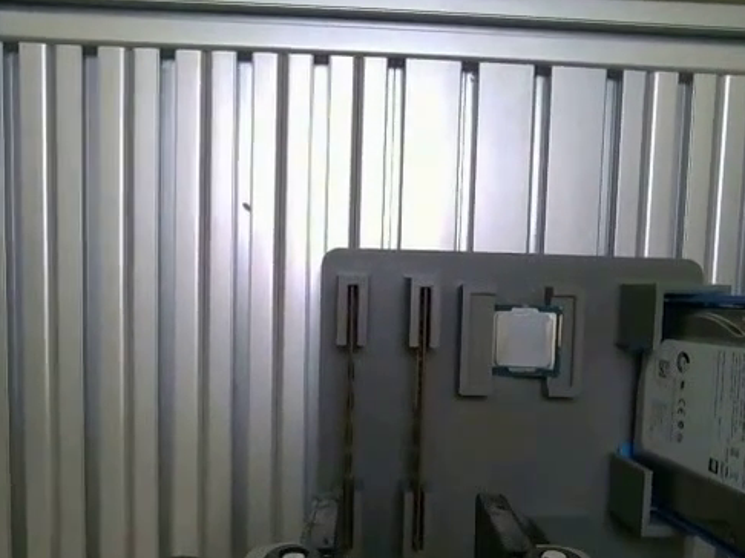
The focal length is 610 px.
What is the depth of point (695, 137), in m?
0.327
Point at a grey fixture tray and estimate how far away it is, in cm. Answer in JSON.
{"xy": [517, 477], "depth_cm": 32.9}
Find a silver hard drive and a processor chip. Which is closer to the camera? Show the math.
Silver hard drive: at (739, 425), depth ≈ 24.5 cm
Processor chip: at (528, 341), depth ≈ 31.5 cm
Compare the depths: 24.5 < 31.5
Closer to the camera: silver hard drive
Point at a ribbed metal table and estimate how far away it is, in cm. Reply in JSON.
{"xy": [149, 278], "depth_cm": 32.2}
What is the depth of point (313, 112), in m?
0.318
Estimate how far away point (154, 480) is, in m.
0.330
